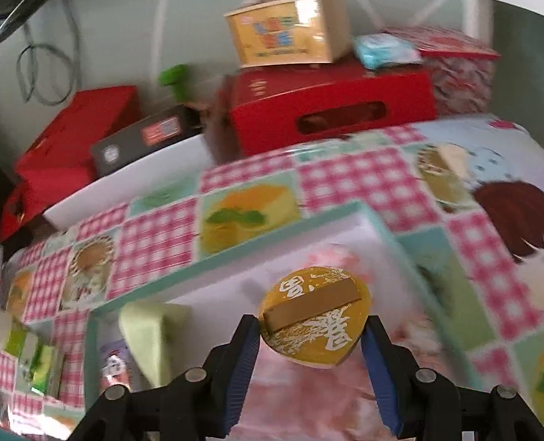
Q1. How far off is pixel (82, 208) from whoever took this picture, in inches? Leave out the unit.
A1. 17.7

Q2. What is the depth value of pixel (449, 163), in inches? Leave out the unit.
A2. 10.4

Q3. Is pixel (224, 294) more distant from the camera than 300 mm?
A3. No.

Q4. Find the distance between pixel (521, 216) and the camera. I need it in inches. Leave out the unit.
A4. 7.5

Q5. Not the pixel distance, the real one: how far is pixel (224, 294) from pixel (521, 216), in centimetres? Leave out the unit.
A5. 29.1

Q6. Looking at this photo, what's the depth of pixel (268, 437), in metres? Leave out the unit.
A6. 0.145

